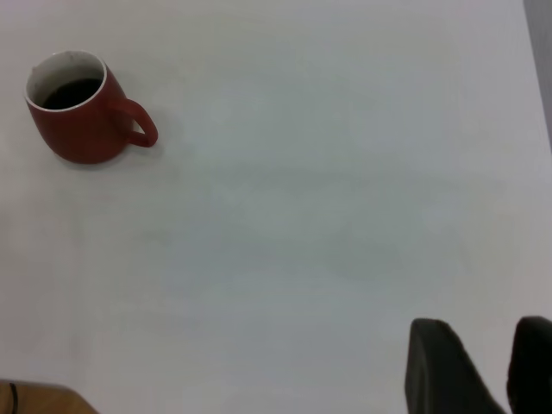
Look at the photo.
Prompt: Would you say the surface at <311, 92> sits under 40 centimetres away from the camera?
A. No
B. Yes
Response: A

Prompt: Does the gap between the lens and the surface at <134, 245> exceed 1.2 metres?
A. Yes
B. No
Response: B

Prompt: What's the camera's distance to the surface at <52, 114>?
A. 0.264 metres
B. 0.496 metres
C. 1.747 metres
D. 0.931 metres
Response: B

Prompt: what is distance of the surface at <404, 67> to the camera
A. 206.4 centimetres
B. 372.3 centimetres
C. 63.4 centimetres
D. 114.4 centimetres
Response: C

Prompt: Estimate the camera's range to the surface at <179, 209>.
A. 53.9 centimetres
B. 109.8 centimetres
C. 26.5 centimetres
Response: A

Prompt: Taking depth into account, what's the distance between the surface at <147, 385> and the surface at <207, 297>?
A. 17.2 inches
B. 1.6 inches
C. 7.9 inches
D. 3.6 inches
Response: D

